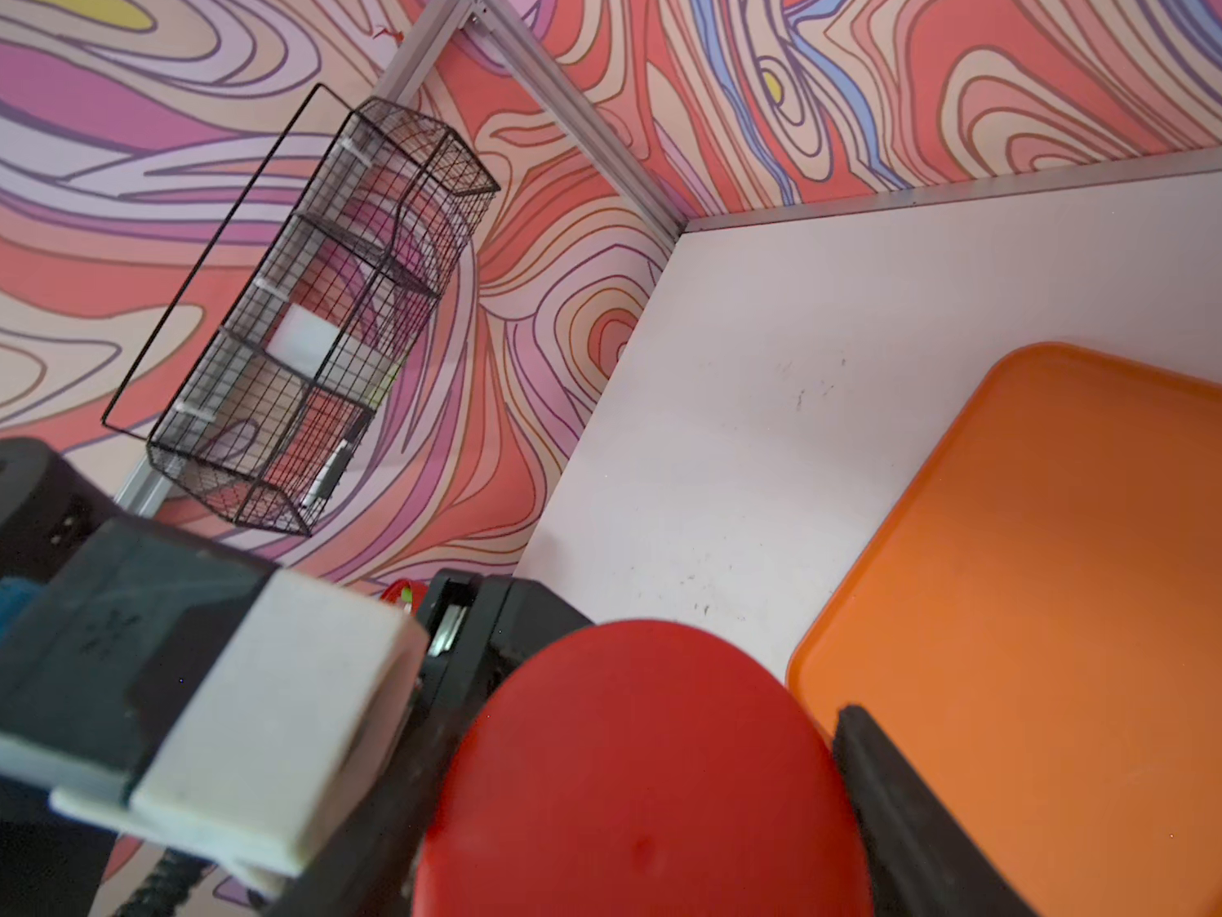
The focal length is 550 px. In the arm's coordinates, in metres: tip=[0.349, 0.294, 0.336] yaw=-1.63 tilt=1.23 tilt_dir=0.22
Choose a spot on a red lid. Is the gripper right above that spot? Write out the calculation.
Red lid: at (636, 785)
Spot straight below the gripper: (659, 739)
Error right in the picture ~ 0.008 m, ignoring height (the point only appears left of the landing spot because of the viewpoint)
Error up in the picture ~ -0.009 m
Picture right, in the arm's axes = (cos(yaw), sin(yaw)) = (cos(-1.63), sin(-1.63)) = (-0.059, -0.998)
Picture up, in the arm's axes = (-sin(yaw), cos(yaw)) = (0.998, -0.059)
Move = error right * picture right + error up * picture up = 0.008 * (-0.059, -0.998) + (-0.009) * (0.998, -0.059) = (-0.009, -0.007) m
Target = tip + move = (0.349, 0.294) + (-0.009, -0.007) = (0.340, 0.287) m
Length of the move = sqrt((-0.009)**2 + (-0.007)**2) = 0.011 m
Lined up (within 0.02 m)? 0.011 < 0.02, so yes
